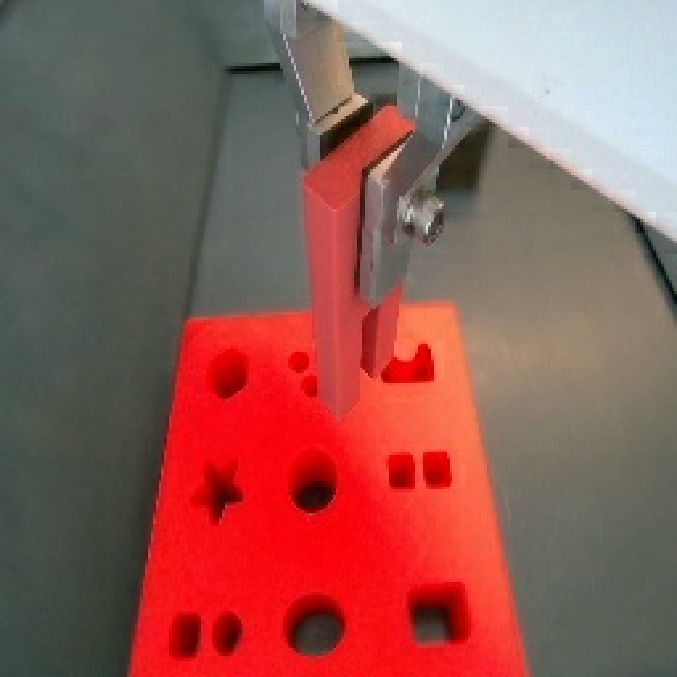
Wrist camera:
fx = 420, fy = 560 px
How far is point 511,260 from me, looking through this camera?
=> 44.4 cm.
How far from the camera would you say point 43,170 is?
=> 34.5 cm.
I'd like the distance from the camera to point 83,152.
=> 37.9 cm.
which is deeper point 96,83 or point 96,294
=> Point 96,83.
